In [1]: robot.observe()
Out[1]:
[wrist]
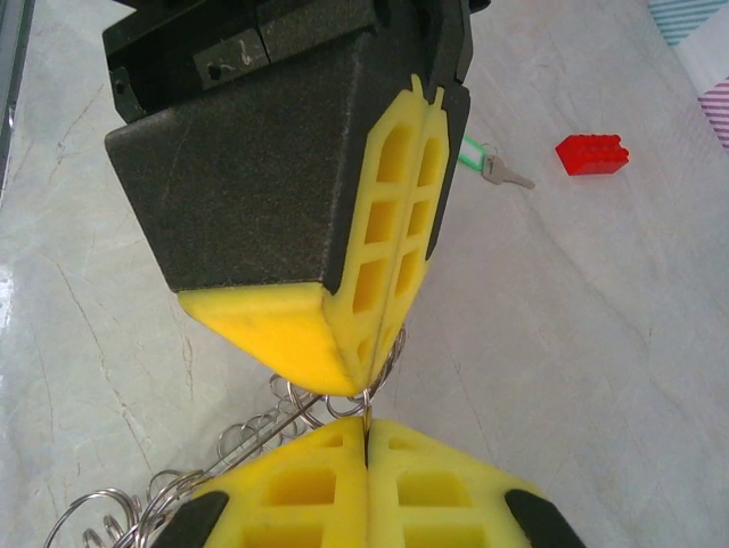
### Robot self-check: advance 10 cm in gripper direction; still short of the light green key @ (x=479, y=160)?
yes

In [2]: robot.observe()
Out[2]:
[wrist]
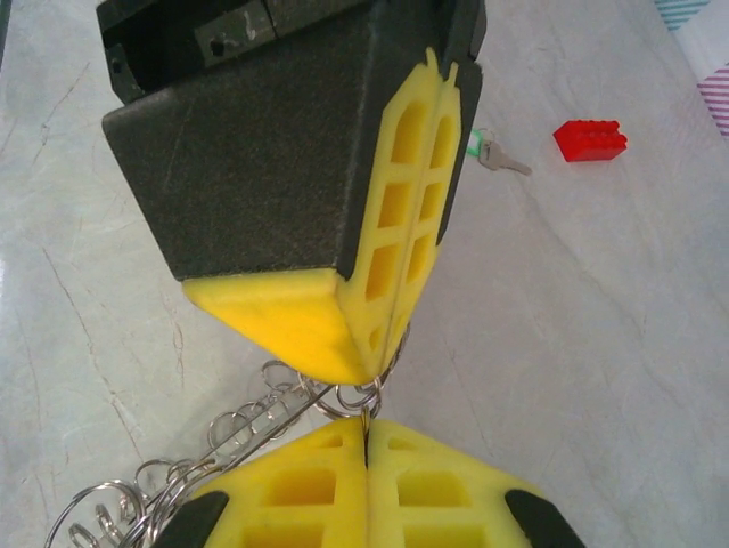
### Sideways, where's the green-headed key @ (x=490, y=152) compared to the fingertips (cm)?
10.5 cm to the right, approximately.

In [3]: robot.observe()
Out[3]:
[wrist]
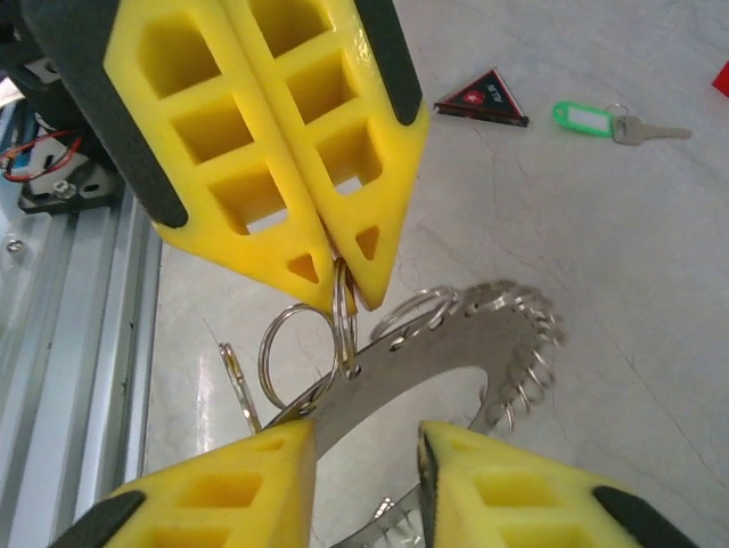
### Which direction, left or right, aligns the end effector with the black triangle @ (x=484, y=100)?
Confirmed: right.

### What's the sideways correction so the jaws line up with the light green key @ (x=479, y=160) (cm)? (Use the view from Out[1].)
Looks like 9.6 cm to the right.

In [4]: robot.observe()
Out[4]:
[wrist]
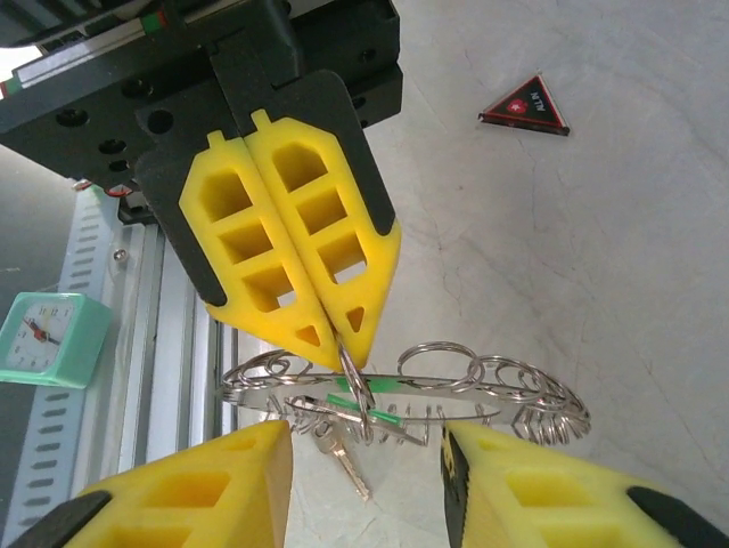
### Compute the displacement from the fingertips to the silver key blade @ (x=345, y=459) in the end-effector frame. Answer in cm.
To get to the silver key blade @ (x=345, y=459): 1.0 cm to the left, 14.3 cm down and 12.2 cm forward.

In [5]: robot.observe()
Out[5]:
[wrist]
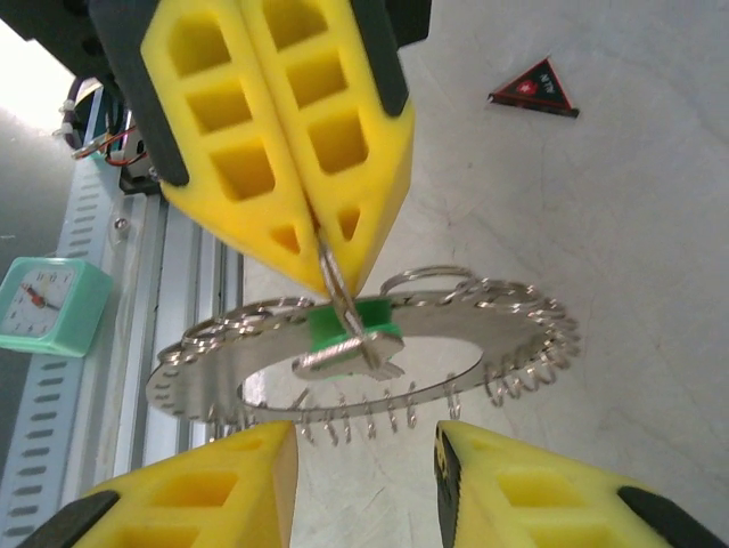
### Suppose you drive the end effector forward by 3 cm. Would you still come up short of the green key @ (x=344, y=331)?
no

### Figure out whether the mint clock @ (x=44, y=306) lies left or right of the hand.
From what I can see, left.

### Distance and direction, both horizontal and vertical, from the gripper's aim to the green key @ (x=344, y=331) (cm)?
Move the gripper 0.5 cm to the left and 1.9 cm up.

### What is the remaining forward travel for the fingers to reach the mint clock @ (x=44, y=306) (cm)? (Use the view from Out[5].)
18.3 cm more.

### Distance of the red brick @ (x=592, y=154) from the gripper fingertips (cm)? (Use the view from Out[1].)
39.9 cm away.

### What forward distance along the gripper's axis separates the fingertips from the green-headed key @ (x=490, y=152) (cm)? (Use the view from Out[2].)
The green-headed key @ (x=490, y=152) is 30.8 cm ahead.

